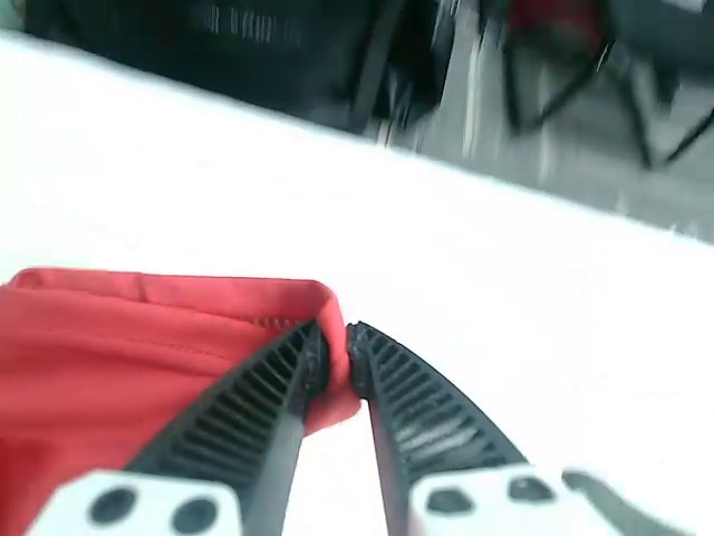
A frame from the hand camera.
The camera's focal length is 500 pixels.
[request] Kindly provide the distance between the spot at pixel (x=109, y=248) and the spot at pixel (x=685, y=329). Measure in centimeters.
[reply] Straight line: 40.9 centimeters.
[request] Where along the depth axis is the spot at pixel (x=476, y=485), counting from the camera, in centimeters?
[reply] About 7.6 centimeters from the camera.
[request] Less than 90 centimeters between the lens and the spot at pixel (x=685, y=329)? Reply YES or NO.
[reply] YES
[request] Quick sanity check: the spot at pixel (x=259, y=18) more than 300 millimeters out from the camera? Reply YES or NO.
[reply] YES
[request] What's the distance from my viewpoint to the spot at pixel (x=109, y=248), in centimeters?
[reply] Approximately 30.0 centimeters.
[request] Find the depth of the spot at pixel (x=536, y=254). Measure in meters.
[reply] The spot at pixel (x=536, y=254) sits about 0.379 meters away.
